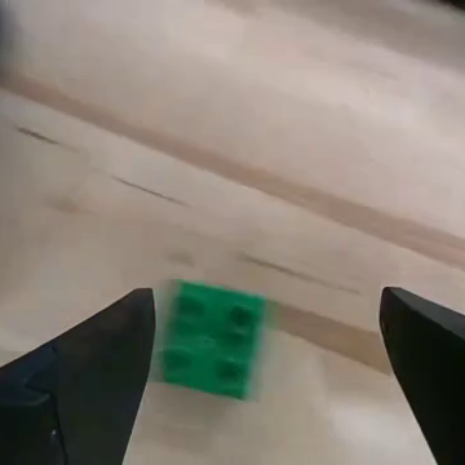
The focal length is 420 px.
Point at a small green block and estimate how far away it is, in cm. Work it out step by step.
Position in the image: (213, 337)
Edge pixels: (197, 390), (219, 286)
Span in pixels = √((219 − 197)² + (390 − 286)²) = 106 px
Real span ≈ 3.2 cm
Distance = focal length × real span ÷ span in pixels = 420 × 3.2 ÷ 106 = 12.7 cm
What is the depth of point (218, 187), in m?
0.16
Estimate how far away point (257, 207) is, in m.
0.15
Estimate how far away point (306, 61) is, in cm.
16.3
